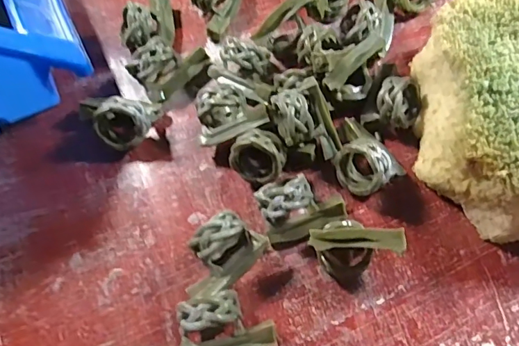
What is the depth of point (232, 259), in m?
0.183
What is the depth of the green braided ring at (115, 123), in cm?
21.9
